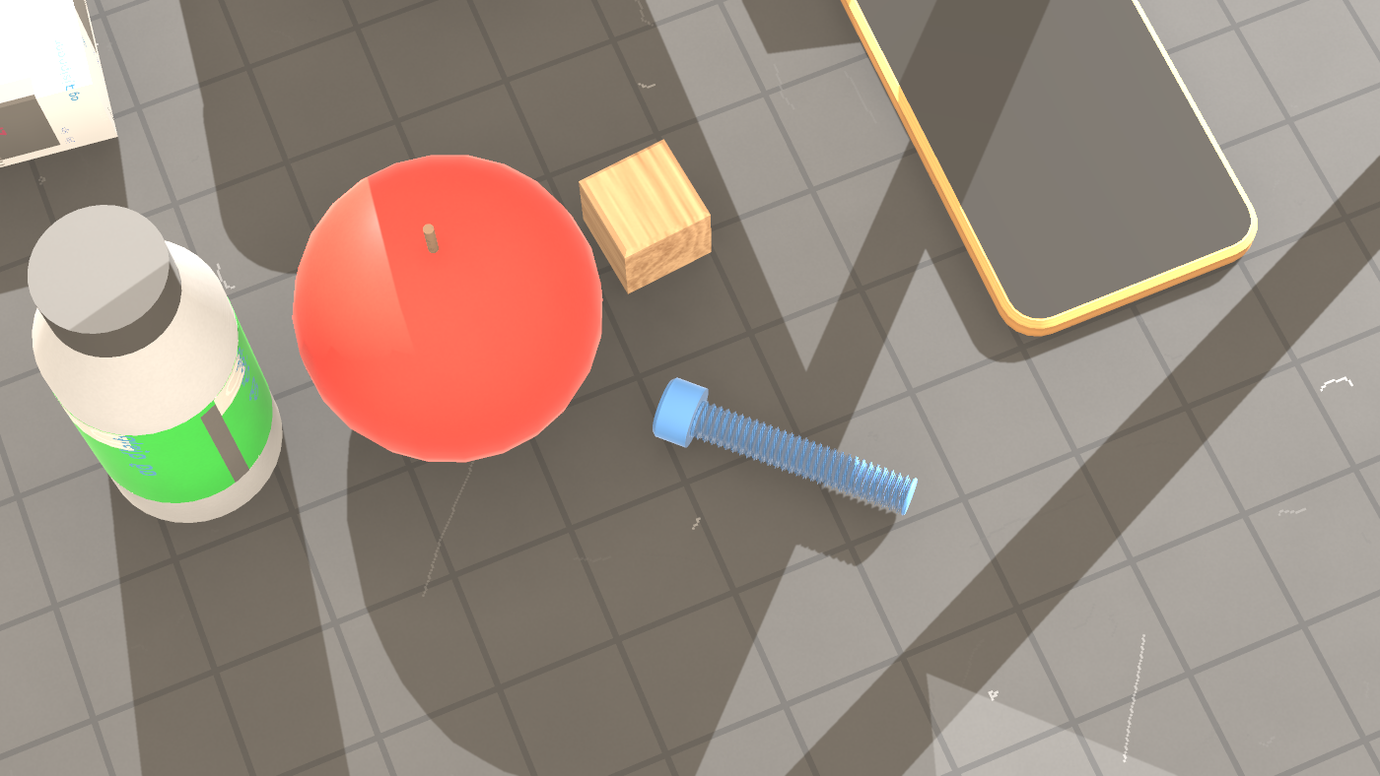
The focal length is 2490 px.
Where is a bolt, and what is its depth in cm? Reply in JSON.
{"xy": [773, 446], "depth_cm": 60.7}
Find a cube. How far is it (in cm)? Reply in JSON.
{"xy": [646, 216], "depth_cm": 61.7}
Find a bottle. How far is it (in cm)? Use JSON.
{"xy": [151, 365], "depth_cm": 54.0}
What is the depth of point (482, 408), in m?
0.571
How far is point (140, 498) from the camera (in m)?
0.603
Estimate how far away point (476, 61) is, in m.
0.661
